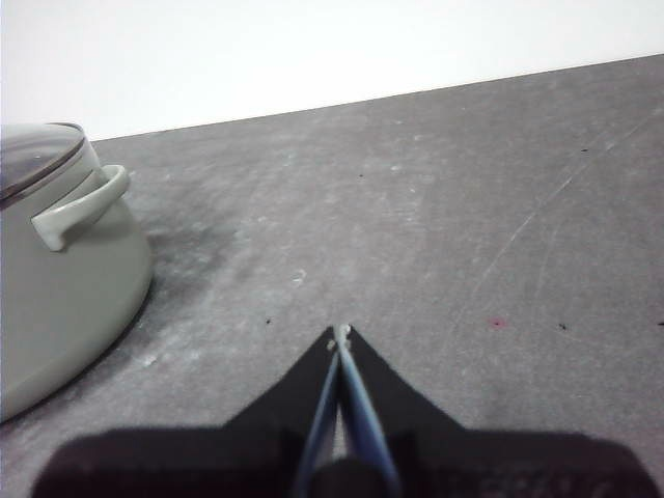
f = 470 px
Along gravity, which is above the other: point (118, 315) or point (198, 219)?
Point (118, 315).

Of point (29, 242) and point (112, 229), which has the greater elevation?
Point (29, 242).

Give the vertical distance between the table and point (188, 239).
0.0 cm.

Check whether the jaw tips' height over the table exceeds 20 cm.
No.

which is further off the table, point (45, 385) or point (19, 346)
Point (19, 346).

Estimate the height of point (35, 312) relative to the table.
7.2 cm.

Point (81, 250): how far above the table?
8.7 cm.

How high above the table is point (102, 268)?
6.7 cm.

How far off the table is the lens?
21.5 cm.

